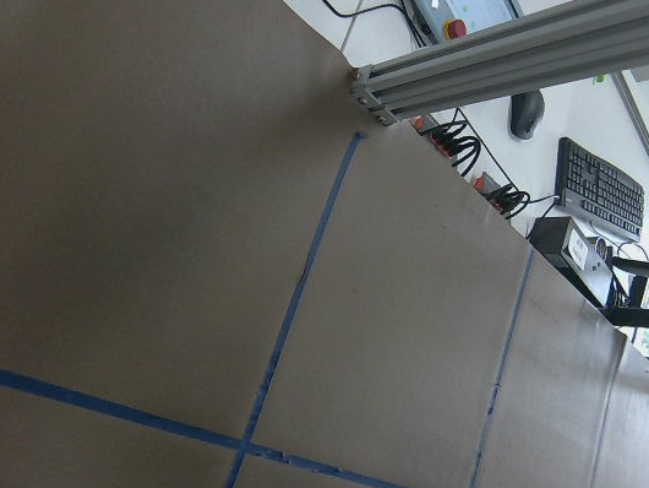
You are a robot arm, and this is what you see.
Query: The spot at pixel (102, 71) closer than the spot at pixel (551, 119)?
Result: Yes.
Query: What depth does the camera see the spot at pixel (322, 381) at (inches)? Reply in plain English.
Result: I'd estimate 23.0 inches.
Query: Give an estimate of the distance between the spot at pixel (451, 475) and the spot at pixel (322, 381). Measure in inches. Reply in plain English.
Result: Roughly 10.8 inches in a straight line.
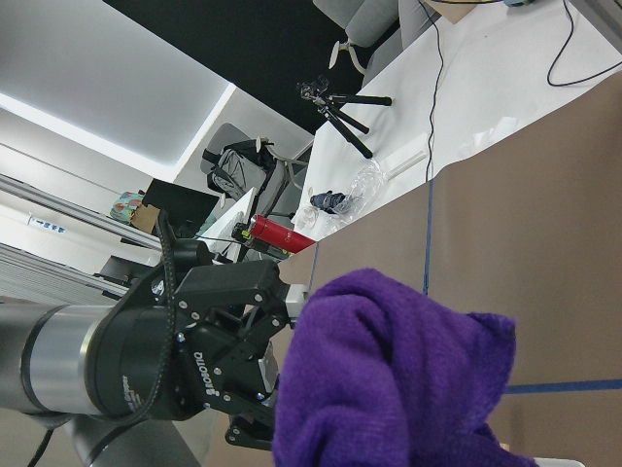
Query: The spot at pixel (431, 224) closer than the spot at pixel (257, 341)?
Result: No.
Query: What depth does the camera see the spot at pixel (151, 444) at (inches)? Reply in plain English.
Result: I'd estimate 14.4 inches.
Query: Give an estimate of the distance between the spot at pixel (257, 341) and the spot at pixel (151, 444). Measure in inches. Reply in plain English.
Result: Roughly 6.5 inches in a straight line.
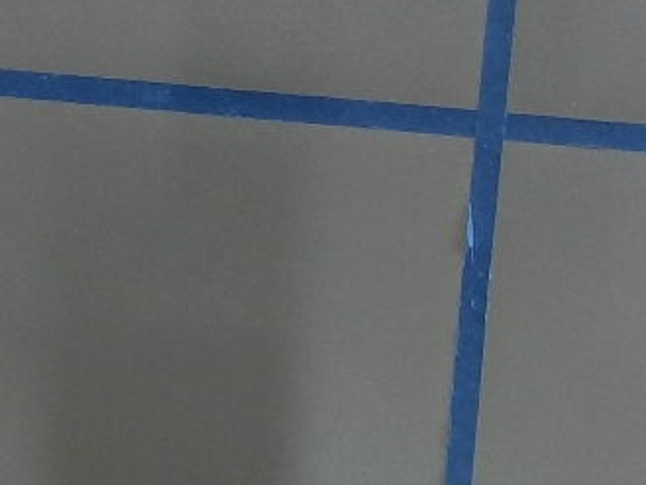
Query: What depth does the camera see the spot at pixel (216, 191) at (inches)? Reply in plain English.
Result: I'd estimate 12.9 inches.
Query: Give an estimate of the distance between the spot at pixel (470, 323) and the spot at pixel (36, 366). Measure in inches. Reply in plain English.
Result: Roughly 6.1 inches in a straight line.
